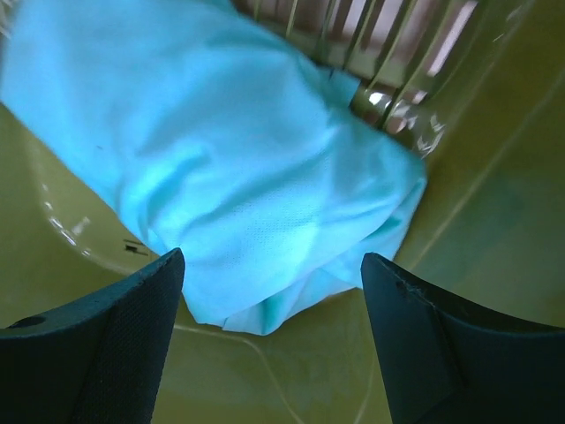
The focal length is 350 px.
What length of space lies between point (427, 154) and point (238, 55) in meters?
0.116

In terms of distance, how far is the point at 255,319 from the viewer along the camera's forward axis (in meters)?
0.253

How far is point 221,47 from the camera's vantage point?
0.150 metres

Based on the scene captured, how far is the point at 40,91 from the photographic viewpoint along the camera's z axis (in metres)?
0.172

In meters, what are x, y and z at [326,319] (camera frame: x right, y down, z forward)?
(0.034, 0.084, 0.278)

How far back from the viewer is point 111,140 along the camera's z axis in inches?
6.92

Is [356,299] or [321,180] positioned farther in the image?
[356,299]

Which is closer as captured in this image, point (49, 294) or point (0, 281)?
point (0, 281)

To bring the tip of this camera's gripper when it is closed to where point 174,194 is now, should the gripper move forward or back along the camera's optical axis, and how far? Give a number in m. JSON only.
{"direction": "forward", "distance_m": 0.031}

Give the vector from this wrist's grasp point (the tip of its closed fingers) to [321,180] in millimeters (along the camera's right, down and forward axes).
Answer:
(22, -34, 17)

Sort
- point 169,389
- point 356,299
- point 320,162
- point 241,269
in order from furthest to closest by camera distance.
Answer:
point 356,299 > point 169,389 > point 241,269 > point 320,162

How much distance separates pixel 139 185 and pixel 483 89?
0.180m

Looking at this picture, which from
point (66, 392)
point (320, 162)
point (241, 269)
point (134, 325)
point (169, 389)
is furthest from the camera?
point (169, 389)

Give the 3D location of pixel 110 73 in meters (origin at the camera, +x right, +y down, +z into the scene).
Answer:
(-0.080, -0.065, 0.160)

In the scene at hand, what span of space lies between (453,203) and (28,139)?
0.253m

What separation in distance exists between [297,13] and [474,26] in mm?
82

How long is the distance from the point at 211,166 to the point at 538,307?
0.148 meters

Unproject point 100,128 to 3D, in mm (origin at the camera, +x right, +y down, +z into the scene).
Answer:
(-93, -43, 175)

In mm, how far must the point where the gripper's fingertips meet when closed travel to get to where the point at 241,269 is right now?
57

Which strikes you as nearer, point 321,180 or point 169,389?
point 321,180

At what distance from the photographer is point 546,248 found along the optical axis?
129mm

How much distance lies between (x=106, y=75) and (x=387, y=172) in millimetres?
144

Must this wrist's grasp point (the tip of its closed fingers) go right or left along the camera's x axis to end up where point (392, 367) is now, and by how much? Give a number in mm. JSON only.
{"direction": "right", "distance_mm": 38}

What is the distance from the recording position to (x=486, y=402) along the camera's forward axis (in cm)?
6.5

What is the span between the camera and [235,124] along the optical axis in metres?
0.158

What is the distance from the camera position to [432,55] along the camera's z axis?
0.552ft

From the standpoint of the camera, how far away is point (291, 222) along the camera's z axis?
0.587 feet
